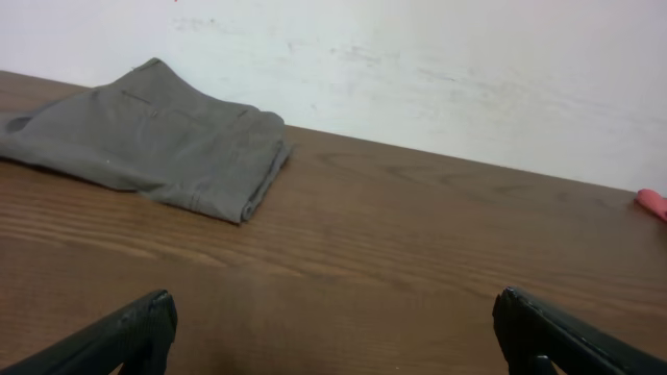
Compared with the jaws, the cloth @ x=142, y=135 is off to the left.
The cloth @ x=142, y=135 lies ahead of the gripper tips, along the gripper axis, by 12.4 inches.
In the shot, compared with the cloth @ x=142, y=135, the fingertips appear lower.
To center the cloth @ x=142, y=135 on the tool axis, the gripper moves 9.1 inches left and 1.9 inches down.
